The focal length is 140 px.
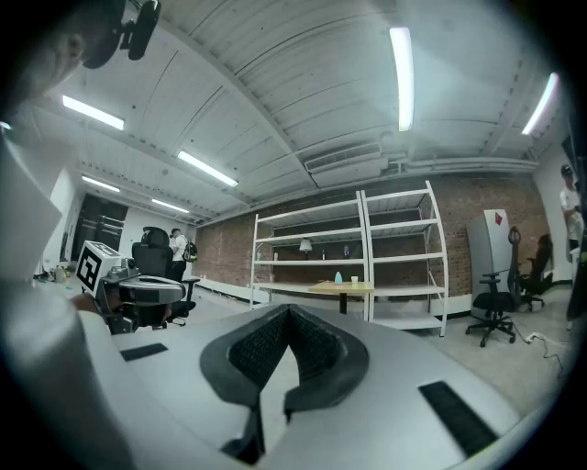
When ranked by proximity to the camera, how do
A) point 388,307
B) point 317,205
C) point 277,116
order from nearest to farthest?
point 277,116
point 388,307
point 317,205

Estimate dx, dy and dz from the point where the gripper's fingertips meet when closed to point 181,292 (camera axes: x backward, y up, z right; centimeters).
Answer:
(-7.2, -3.5, -16.7)

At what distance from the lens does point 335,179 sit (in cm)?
242.8

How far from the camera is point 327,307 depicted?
2338 mm

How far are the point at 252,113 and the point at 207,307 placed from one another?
347.8 centimetres

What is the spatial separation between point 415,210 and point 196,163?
3.658 m

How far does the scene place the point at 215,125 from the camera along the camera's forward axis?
1.582 m

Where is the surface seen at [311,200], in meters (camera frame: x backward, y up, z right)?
(-2.988, 0.802, 0.462)

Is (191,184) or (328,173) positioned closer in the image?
(328,173)

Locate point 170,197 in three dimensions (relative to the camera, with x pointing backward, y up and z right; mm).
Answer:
(-3433, 1215, -3733)

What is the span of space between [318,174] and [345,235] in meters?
1.172

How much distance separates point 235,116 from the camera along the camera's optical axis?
148.5 cm

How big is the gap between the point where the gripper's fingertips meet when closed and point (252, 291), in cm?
262.8

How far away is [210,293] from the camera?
3.780 m

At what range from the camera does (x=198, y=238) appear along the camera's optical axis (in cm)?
538.4

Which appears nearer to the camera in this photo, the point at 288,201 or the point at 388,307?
the point at 388,307

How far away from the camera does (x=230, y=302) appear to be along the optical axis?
308.1 cm

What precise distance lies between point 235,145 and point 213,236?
364.9 centimetres

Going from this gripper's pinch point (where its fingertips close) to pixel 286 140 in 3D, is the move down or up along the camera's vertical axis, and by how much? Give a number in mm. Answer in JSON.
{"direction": "up", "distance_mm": 1503}

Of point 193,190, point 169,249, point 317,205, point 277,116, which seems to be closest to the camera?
point 169,249

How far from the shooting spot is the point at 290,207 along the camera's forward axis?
10.678 feet

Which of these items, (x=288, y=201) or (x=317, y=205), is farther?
(x=288, y=201)

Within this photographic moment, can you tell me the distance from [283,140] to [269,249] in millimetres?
2245

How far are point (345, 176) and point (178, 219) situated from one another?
5931mm

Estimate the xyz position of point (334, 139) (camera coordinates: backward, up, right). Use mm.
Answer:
(-1869, 1541, 691)

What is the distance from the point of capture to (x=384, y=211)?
208.3cm

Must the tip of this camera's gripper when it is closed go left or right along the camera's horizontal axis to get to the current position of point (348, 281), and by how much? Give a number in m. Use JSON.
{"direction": "right", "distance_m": 1.000}
